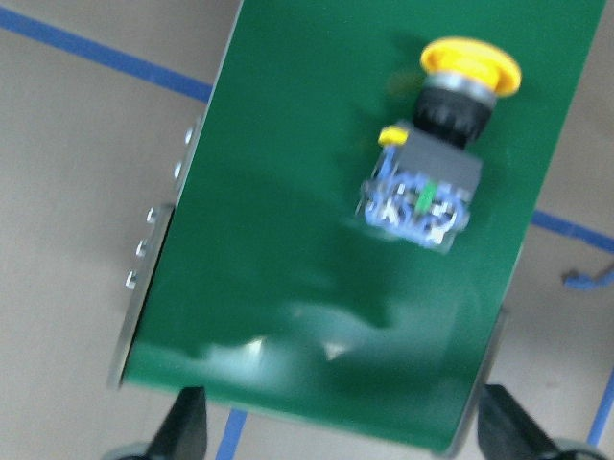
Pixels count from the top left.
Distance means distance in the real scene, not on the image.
Tell me how far it is between the spot at pixel column 230, row 371 and the spot at pixel column 21, row 114.
~173 mm.
Tell me how far it is between the spot at pixel column 556, row 296 and the spot at pixel column 23, row 224.
~321 mm.
Tell me how far it is between the spot at pixel column 445, row 324 and the spot at pixel column 238, row 15.
~155 mm.
What depth would a depth sensor at the camera report for the spot at pixel column 21, row 114?
~229 mm.
distance camera the spot at pixel column 230, row 371
~186 mm.
the spot at pixel column 59, row 430 further than 200 mm from cam
Answer yes or no.
Yes.
